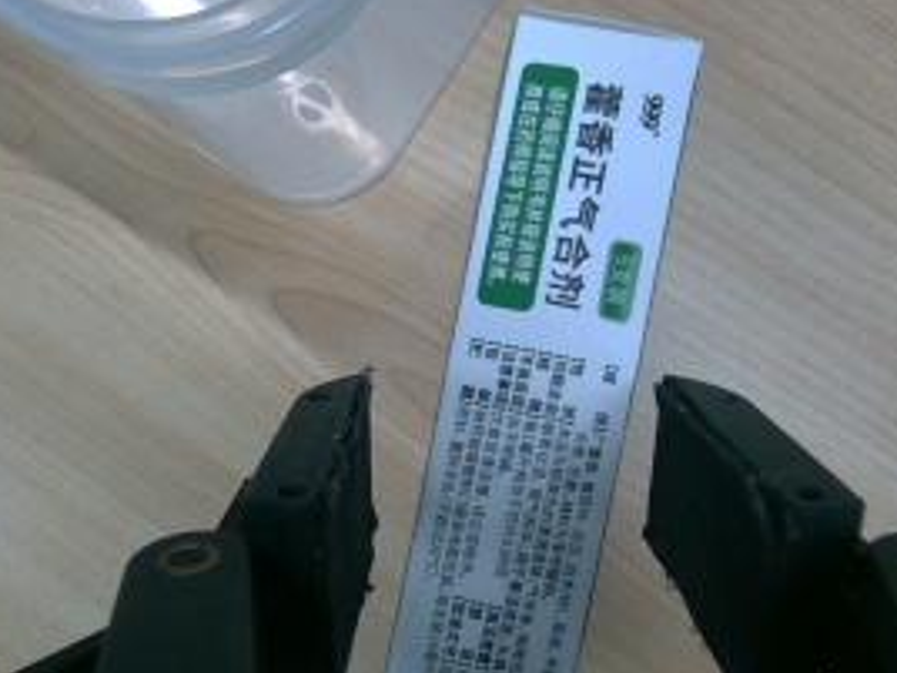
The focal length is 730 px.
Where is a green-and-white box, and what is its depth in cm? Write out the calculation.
Pixel: (597, 88)
Edge pixels: (444, 394), (625, 430)
Size in pixels = √((625 - 444)² + (430 - 394)²) = 185 px
Actual size ≈ 2.7 cm
Depth = focal length · actual size / size in pixels = 730 · 2.7 / 185 = 10.7 cm
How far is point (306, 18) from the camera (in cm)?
10.6
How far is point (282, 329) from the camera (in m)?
0.200
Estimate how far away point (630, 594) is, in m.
0.197
